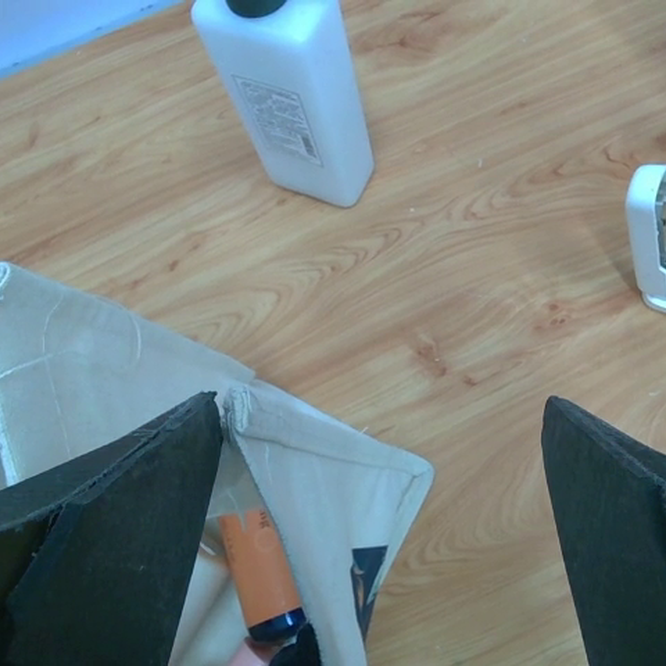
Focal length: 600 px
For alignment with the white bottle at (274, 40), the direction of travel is left.
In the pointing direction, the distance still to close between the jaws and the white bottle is 0.238 meters.
